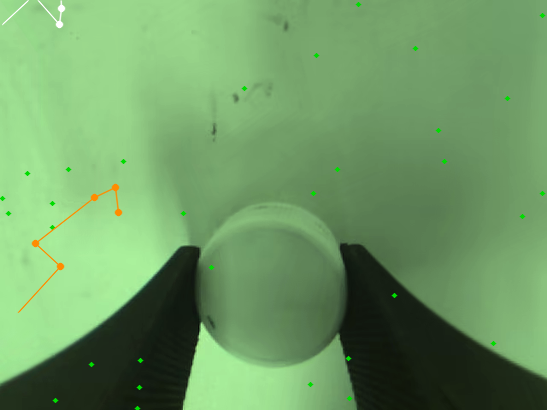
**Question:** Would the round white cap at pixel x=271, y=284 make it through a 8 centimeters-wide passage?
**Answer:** Yes

